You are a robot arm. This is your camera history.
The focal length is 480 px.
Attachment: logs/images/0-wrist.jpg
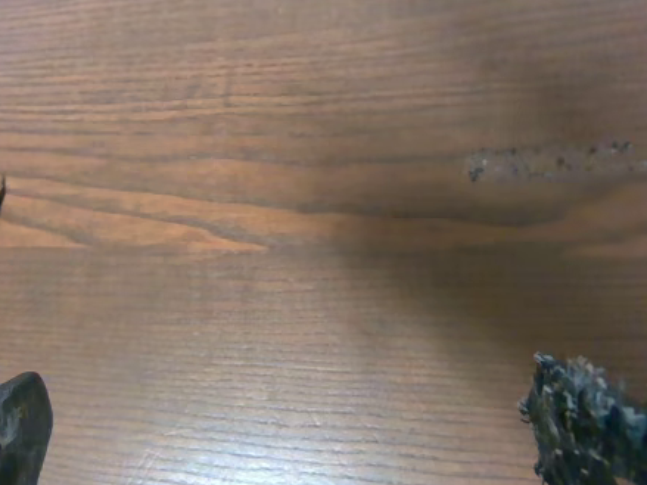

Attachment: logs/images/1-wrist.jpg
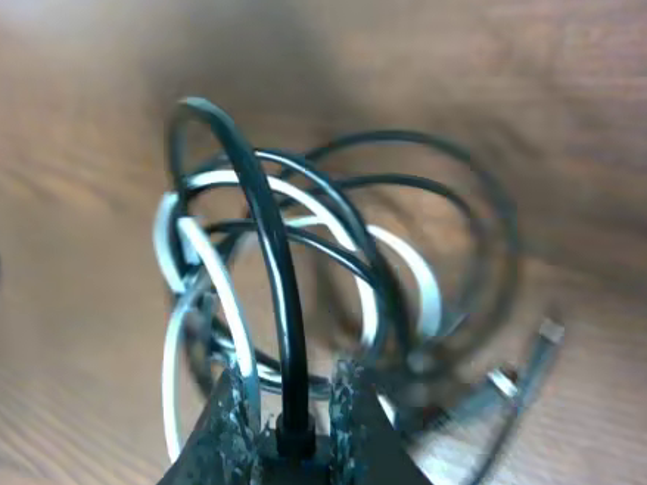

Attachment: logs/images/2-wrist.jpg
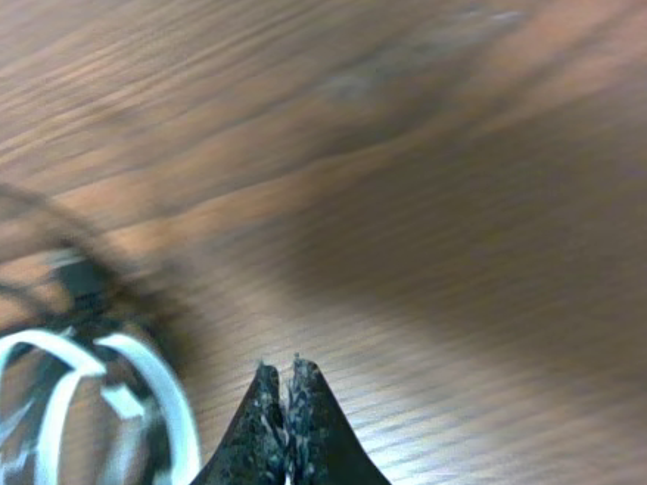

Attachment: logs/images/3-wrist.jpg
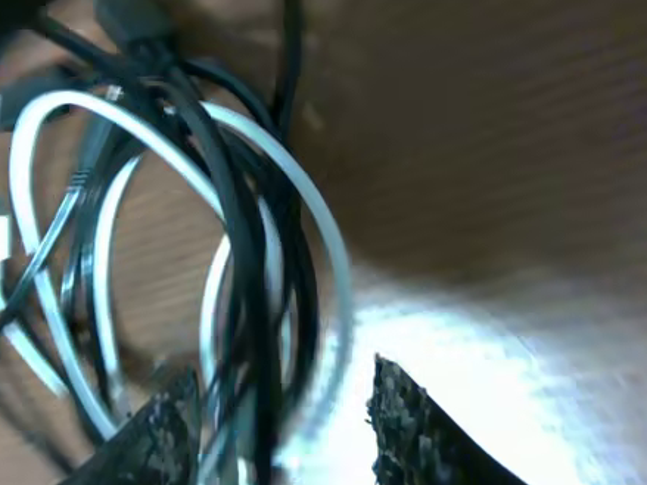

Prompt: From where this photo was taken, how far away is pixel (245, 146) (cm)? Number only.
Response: 12.0

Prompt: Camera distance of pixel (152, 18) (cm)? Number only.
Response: 12.4

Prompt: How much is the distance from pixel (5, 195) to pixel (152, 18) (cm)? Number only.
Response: 8.2

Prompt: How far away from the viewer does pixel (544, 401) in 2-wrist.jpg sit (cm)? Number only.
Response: 17.9

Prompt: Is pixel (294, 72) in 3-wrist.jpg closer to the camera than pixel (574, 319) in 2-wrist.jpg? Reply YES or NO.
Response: YES

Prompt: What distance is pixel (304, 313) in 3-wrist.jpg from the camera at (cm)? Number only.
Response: 12.8

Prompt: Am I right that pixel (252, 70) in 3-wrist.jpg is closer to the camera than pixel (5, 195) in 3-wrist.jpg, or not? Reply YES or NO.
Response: YES

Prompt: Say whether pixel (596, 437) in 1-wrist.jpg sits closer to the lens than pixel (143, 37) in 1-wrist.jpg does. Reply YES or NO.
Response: YES

